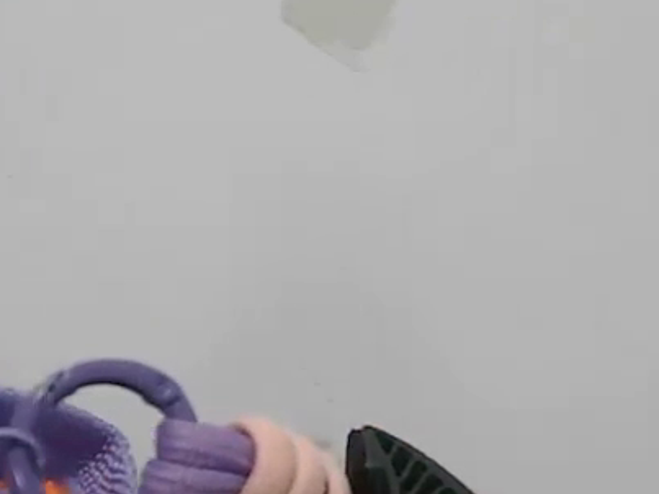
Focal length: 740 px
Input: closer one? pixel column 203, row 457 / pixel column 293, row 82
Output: pixel column 203, row 457
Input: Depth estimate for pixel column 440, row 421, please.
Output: 497 mm
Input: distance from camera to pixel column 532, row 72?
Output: 458 mm
